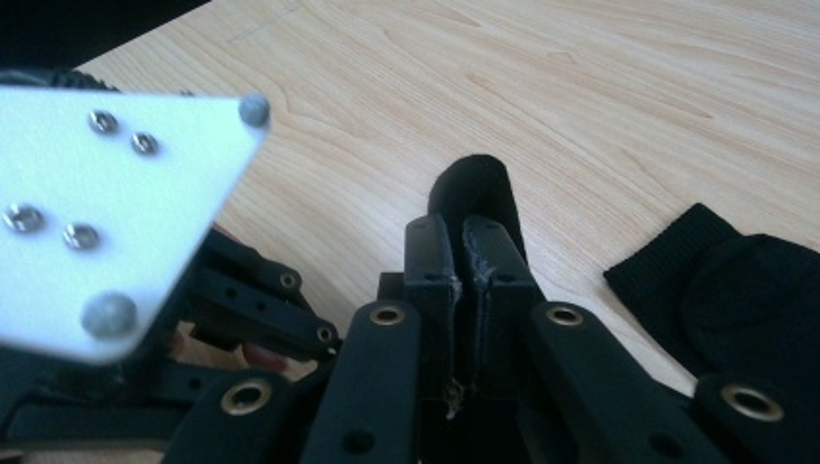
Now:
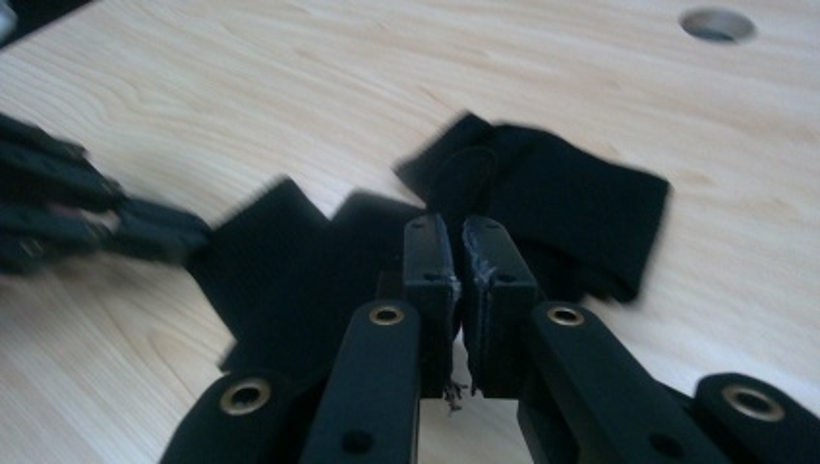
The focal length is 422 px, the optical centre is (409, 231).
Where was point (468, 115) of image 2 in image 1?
[702, 209]
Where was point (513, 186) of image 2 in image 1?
[784, 338]
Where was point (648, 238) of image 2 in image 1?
out of view
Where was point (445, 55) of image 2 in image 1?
[657, 110]
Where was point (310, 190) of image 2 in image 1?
hidden
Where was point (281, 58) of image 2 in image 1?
[449, 82]
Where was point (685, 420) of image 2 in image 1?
on the gripper
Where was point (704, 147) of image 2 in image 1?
out of view
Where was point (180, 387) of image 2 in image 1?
out of view
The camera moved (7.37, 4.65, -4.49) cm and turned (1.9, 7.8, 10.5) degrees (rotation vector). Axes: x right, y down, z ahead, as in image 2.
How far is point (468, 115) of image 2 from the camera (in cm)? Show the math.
Match in image 1: (702, 209)
Lens distortion: small
Corrected for the turn = (702, 209) rotated by (-1.9, -7.8, -10.5) degrees = (617, 180)
Parallax in x = 617 - 468 = 149 px
Pixels from centre = 617 - 409 = 208 px
Depth = (focal length * move right - pixels from centre * move ahead) / parallax = (422 * 7.37 - 208 * (-4.49)) / 149 = (3110.14 - (-933.92)) / 149 = 4044.06 / 149 = 27.1 cm
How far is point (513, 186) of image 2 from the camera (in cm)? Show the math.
Match in image 1: (784, 338)
Lens distortion: small
Corrected for the turn = (784, 338) rotated by (-1.9, -7.8, -10.5) degrees = (706, 282)
Parallax in x = 706 - 513 = 193 px
Pixels from centre = 706 - 409 = 297 px
Depth = (focal length * move right - pixels from centre * move ahead) / parallax = (422 * 7.37 - 297 * (-4.49)) / 193 = (3110.14 - (-1333.53)) / 193 = 4443.67 / 193 = 23.0 cm
